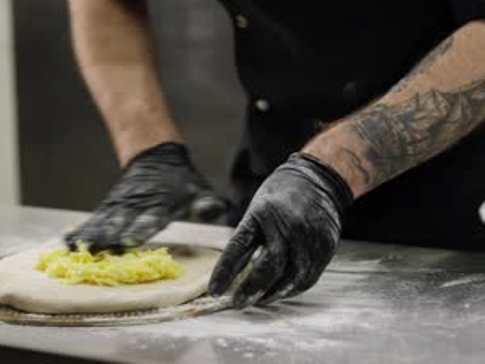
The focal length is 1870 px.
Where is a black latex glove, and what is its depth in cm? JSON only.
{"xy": [149, 201], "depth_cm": 212.0}
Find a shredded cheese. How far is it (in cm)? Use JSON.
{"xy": [109, 266], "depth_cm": 198.8}
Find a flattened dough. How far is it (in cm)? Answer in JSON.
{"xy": [89, 296], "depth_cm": 192.1}
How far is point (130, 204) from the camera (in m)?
2.12
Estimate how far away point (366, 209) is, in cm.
225.1
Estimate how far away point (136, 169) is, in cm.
220.3
